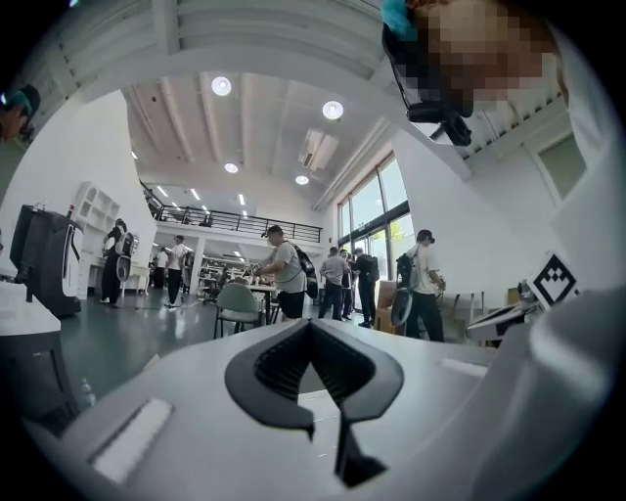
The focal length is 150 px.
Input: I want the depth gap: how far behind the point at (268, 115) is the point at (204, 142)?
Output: Approximately 0.73 m
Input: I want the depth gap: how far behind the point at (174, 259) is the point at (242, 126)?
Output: Approximately 1.71 m
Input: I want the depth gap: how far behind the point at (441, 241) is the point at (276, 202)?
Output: Approximately 5.32 m
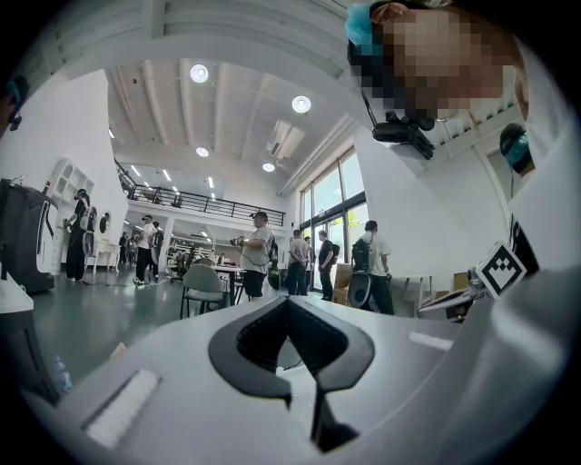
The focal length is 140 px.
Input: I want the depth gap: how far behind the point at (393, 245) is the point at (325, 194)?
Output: Approximately 2.94 m
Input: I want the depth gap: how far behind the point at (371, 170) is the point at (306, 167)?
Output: Approximately 2.88 m
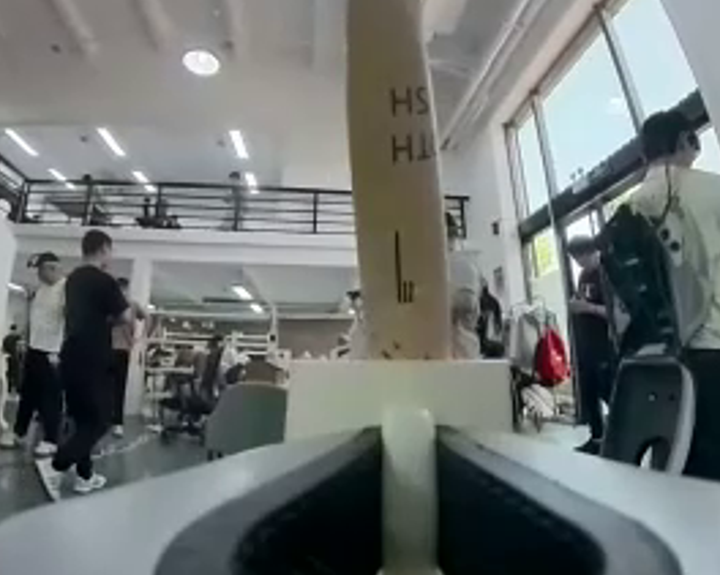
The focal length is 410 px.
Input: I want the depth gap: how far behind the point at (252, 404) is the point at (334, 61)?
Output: Approximately 5.36 m
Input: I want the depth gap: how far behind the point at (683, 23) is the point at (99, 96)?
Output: Approximately 4.32 m
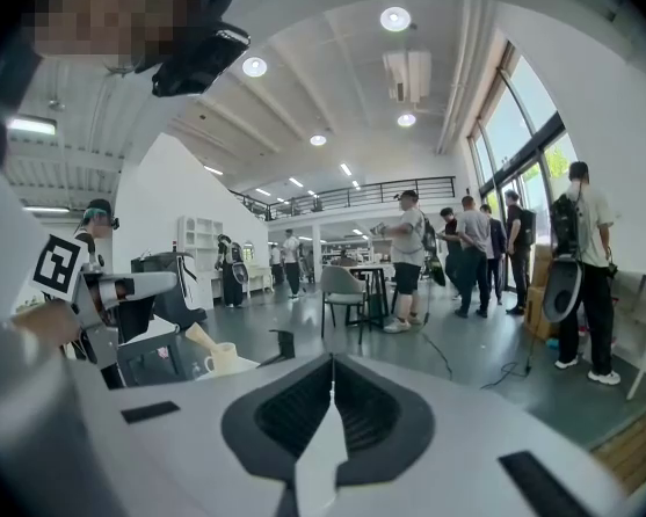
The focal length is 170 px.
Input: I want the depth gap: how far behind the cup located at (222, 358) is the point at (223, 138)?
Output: Approximately 5.30 m
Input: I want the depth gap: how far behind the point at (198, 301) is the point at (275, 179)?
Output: Approximately 5.60 m
